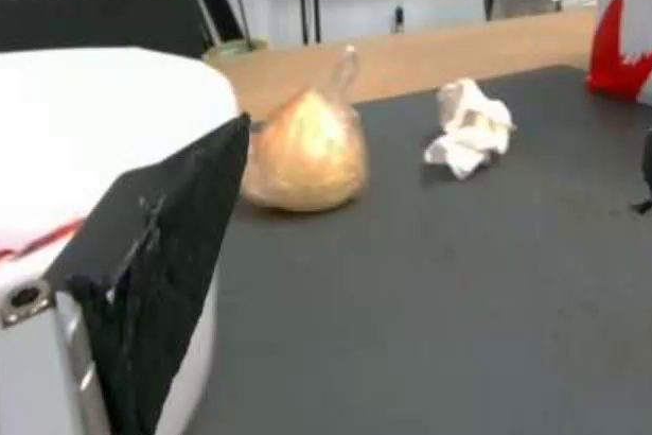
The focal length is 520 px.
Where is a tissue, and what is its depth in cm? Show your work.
Location: (477, 125)
Edge pixels: (461, 178), (480, 90)
Size in the image = √((480 - 461)² + (178 - 90)²) = 90 px
Actual size ≈ 6.9 cm
Distance = focal length · actual size / size in the image = 520 · 6.9 / 90 = 39.9 cm
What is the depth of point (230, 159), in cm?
11.7
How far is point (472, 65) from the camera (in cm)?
66.7
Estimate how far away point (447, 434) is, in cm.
20.8
